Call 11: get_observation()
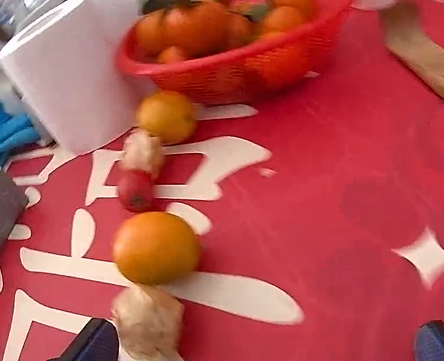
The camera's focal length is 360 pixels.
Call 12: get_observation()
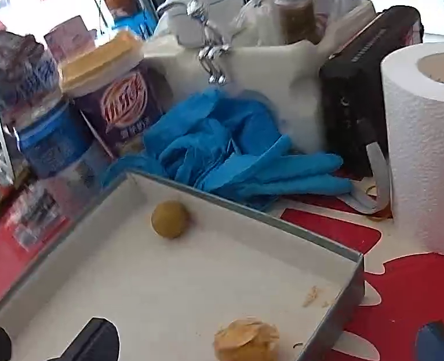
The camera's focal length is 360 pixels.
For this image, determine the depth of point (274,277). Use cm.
20.2
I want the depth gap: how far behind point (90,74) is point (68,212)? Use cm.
4.5
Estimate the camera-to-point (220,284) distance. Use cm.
21.1
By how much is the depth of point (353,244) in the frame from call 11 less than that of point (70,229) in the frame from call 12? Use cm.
12.4
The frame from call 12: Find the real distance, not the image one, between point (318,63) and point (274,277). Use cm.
13.9
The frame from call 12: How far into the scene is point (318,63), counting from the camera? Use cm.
21.9
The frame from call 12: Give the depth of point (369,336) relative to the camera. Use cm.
15.4
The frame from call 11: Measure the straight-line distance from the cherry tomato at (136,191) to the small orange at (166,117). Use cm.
4.9
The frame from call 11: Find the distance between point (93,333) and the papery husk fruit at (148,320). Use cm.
3.2
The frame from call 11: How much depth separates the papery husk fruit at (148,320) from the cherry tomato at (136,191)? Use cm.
5.8
